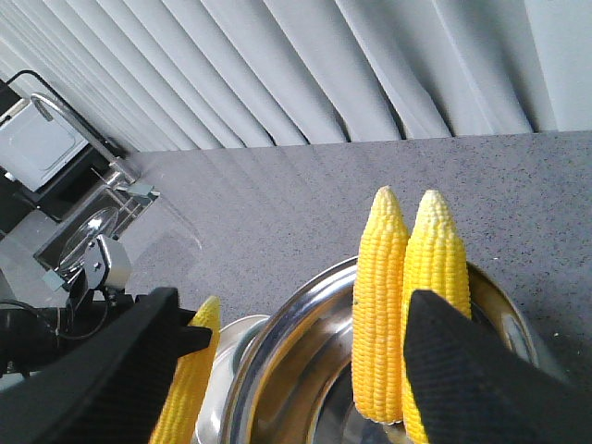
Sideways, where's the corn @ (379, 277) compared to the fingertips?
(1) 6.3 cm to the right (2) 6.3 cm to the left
(1) 6.3 cm to the right

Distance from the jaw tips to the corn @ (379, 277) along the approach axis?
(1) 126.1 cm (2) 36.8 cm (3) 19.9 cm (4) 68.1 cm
(3) 19.9 cm

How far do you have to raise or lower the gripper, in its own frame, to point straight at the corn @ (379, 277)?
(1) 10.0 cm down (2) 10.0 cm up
(1) 10.0 cm down

